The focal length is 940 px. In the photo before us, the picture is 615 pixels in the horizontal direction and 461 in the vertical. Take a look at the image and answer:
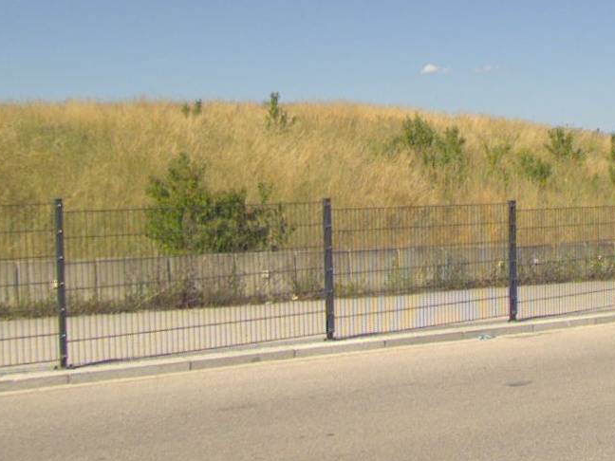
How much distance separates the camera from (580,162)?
30986 millimetres

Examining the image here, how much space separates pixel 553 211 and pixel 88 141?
12376 millimetres

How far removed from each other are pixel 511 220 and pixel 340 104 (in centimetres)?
1538

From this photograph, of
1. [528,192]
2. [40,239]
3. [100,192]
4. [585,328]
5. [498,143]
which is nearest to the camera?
[585,328]

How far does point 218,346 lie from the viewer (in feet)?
28.1

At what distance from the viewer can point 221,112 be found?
31485 millimetres

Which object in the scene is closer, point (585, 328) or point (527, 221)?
point (585, 328)

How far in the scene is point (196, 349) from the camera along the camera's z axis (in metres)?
8.92

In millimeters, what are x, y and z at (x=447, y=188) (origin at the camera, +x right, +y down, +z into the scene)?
(3629, -1050, 23975)

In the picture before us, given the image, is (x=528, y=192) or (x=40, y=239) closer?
(x=40, y=239)

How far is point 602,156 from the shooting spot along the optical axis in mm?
32056

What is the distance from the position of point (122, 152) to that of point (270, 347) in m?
15.0

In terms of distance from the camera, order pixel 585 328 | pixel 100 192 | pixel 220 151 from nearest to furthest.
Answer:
pixel 585 328 → pixel 100 192 → pixel 220 151

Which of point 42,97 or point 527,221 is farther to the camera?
point 42,97

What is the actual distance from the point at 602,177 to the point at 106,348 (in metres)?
25.4

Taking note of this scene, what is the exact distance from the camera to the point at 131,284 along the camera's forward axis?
13.0 metres

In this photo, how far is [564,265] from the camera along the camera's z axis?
59.2 feet

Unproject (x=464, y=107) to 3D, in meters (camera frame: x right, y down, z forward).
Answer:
(7.08, -5.33, 41.72)

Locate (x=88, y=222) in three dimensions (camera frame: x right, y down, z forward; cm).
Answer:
(-397, -16, 1772)

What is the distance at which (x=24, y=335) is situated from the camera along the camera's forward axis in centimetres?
1049

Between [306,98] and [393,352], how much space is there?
98.4 ft

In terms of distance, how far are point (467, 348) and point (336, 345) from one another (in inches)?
49.1

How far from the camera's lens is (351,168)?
23874 millimetres
